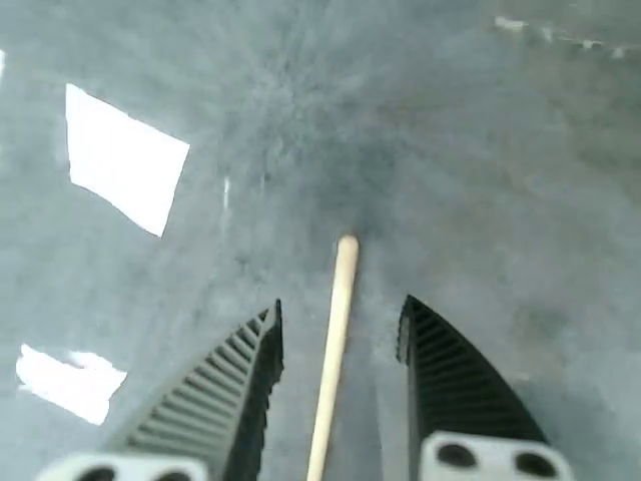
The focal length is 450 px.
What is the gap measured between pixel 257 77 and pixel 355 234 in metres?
0.052

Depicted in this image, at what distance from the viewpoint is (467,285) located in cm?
14.5

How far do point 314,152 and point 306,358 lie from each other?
0.240ft

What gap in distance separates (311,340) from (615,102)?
113 mm

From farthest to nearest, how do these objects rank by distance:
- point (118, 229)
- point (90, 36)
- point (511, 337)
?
point (511, 337) → point (118, 229) → point (90, 36)

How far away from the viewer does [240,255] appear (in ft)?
0.456

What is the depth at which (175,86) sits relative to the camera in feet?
0.383

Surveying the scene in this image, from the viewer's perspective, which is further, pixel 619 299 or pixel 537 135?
pixel 619 299

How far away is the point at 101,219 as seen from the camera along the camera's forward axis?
13.3 cm

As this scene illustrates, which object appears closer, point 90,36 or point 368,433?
point 90,36

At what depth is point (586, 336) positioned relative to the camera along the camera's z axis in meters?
0.155

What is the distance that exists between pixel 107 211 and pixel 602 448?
0.671 ft

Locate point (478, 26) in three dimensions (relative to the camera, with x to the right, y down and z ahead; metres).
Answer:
(0.039, -0.052, 0.111)

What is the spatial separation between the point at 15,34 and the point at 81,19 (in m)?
0.018

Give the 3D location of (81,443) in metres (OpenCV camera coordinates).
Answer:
(-0.092, 0.079, 0.175)

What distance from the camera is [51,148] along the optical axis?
12.3 cm

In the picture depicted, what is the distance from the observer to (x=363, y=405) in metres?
0.168

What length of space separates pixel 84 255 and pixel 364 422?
0.376 ft

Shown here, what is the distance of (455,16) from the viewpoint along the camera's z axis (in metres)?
0.110

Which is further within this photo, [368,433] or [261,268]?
[368,433]

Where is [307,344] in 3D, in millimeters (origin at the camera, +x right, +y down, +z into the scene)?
(-4, 36, 155)

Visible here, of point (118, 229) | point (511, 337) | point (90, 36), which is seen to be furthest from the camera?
point (511, 337)

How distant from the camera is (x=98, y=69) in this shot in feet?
0.376
